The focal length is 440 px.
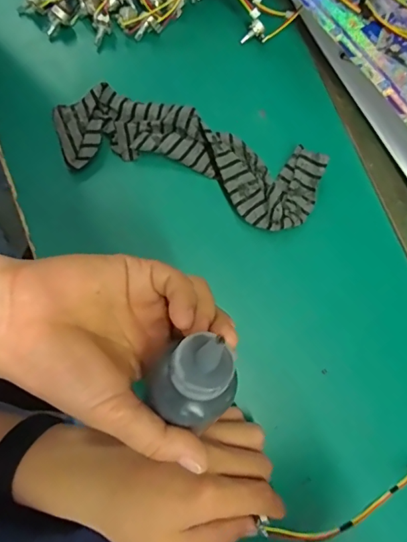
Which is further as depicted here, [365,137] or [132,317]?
[365,137]

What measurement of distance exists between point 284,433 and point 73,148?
1.084ft

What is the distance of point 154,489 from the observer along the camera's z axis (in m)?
0.287

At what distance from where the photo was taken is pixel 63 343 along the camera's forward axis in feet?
0.708

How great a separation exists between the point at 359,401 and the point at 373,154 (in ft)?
0.766

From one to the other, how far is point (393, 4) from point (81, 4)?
28.2cm

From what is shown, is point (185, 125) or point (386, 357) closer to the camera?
point (185, 125)

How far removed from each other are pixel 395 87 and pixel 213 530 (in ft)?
1.197

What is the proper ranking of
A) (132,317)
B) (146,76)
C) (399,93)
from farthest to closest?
(146,76), (399,93), (132,317)

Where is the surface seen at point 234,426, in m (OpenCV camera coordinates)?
(0.023, 0.112, 0.323)

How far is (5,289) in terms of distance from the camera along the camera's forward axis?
212 millimetres

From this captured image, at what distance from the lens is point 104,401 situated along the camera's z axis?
0.716ft

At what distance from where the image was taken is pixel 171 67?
432mm

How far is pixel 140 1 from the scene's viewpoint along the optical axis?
1.319 ft

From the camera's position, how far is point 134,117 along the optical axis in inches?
14.99

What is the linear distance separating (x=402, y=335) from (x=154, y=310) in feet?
0.899

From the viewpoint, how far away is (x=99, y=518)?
29.5 cm

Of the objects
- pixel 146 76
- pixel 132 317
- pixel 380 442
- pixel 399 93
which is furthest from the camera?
pixel 146 76

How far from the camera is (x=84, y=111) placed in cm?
36.6

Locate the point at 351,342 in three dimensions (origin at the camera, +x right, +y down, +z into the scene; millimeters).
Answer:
(148, 71, 441)

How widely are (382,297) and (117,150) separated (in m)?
0.290

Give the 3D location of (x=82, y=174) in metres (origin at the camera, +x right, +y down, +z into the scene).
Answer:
(-0.105, -0.084, 0.379)
